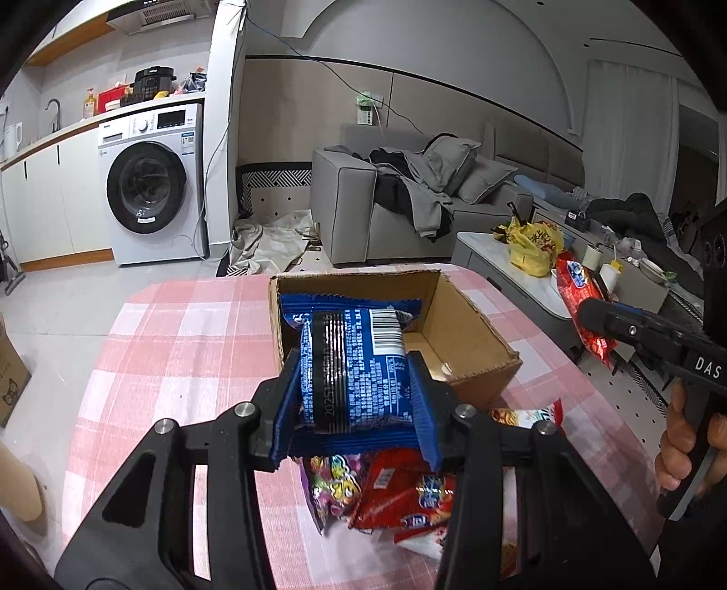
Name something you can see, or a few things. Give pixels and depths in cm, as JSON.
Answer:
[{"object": "blue biscuit packet", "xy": [352, 363], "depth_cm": 10.5}, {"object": "open brown cardboard box", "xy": [459, 336], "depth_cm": 35.4}]

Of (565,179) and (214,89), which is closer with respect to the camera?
(214,89)

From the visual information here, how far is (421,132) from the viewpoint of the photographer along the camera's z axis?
81.34 inches

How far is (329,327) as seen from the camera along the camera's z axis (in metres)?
0.115

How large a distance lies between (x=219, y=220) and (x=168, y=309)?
131.1 centimetres

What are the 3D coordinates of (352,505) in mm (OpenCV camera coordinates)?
(-4, 181, 180)

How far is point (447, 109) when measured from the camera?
2027 millimetres

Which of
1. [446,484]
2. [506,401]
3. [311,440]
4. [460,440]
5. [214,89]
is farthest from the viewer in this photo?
[214,89]

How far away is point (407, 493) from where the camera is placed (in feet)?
0.576

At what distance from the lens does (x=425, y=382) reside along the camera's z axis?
9.2 cm

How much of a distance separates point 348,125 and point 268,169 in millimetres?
677

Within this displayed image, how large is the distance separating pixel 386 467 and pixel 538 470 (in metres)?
0.183

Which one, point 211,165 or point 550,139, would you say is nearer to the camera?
point 211,165

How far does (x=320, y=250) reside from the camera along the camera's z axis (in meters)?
1.901

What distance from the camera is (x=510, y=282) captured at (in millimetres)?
1009

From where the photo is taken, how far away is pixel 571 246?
4.179ft

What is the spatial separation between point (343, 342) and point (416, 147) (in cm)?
235.4

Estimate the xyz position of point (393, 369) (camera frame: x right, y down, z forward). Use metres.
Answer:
(0.014, 0.032, 0.105)
